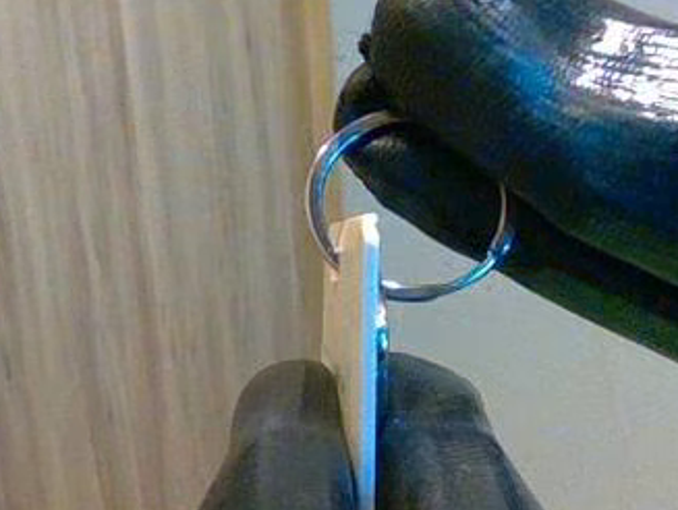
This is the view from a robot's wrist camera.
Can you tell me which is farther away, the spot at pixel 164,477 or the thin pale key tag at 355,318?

The spot at pixel 164,477.

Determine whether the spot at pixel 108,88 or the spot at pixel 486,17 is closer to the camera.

The spot at pixel 486,17.

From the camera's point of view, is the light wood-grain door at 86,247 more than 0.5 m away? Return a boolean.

True

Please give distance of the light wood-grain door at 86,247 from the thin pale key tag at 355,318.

0.765 m.

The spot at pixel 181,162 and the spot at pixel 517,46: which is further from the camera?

The spot at pixel 181,162.

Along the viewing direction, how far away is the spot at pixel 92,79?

0.768 m.

